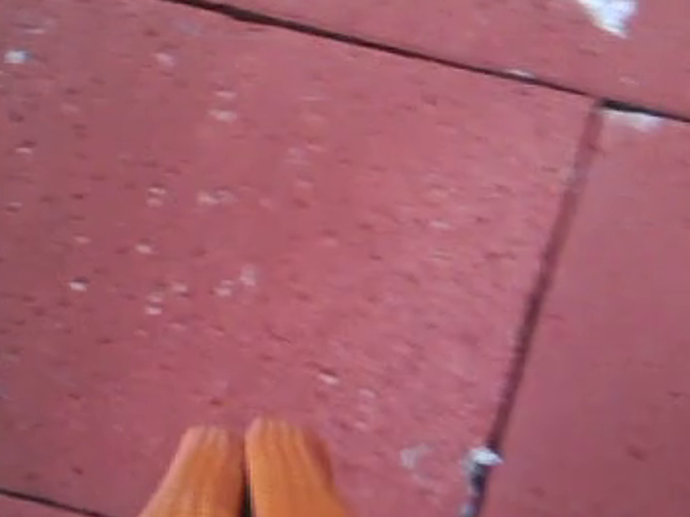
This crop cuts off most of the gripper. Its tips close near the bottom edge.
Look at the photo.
Question: For alignment with the brick @ (687, 508), what lateral step should the arm take?
Answer: 3.9 inches to the right

Question: Forward gap along the approach axis between gripper tips and the brick @ (687, 508)?
Answer: approx. 3.2 inches

Question: In camera terms, does the TCP go up or down to point at the brick @ (687, 508)?
Answer: down

